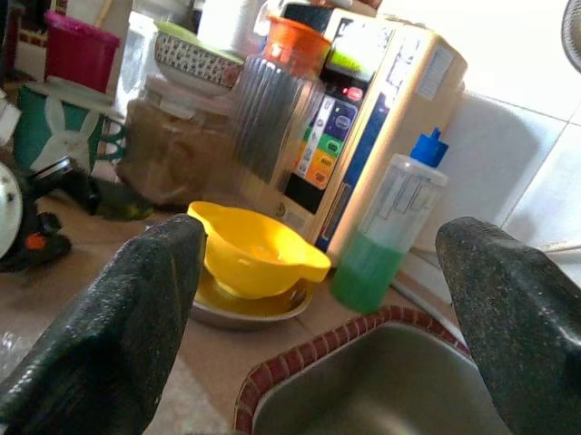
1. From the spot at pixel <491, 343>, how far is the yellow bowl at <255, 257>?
roughly 23.9 cm
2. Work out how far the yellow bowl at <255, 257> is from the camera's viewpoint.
roughly 30.4 cm
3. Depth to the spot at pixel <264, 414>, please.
roughly 26.3 cm
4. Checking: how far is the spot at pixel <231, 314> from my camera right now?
roughly 27.4 cm
